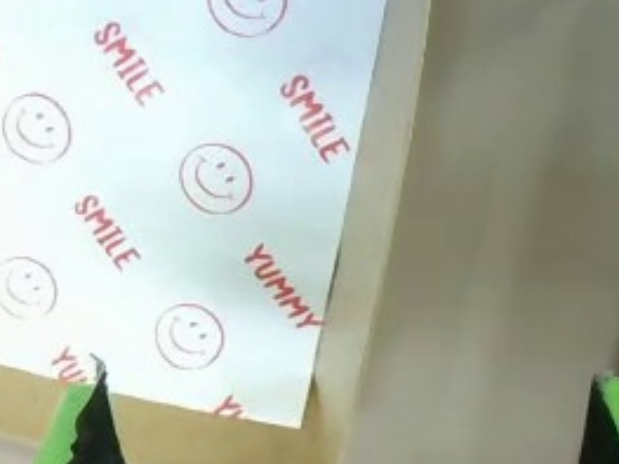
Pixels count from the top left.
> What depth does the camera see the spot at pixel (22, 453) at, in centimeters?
Close to 25 cm.
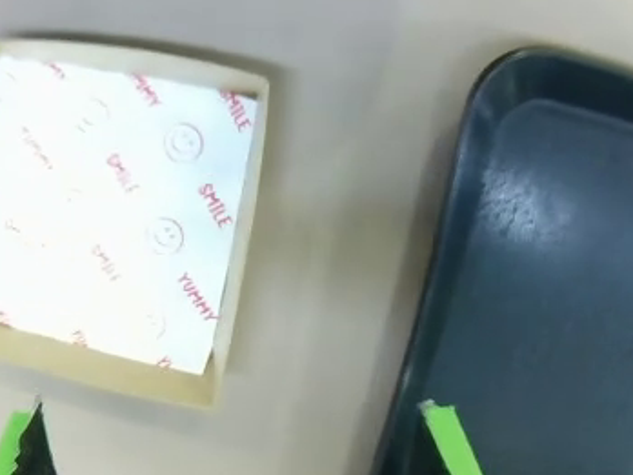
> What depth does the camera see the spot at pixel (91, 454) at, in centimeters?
Close to 32 cm.
